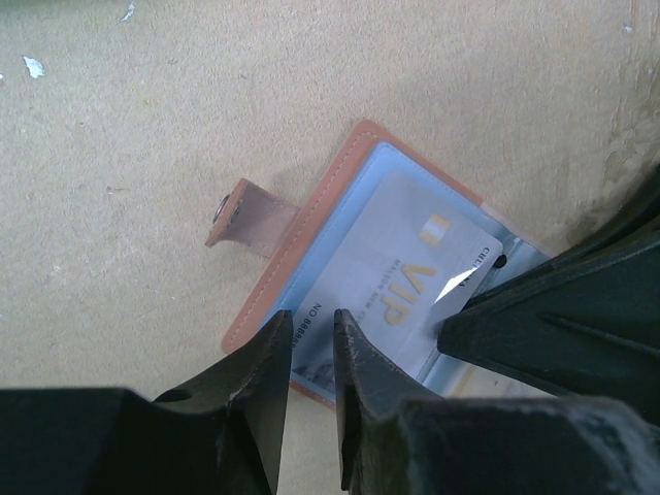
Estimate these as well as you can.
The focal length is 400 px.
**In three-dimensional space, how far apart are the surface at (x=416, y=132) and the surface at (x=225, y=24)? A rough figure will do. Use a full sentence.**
The direct distance between the surface at (x=416, y=132) and the surface at (x=225, y=24) works out to 8 centimeters.

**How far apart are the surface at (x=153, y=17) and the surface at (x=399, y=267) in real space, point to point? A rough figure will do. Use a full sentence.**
The estimated distance from the surface at (x=399, y=267) to the surface at (x=153, y=17) is 12 centimeters.

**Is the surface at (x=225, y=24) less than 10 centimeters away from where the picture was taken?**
No.

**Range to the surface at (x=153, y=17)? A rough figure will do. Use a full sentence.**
The scene depth at the surface at (x=153, y=17) is 14 centimeters.

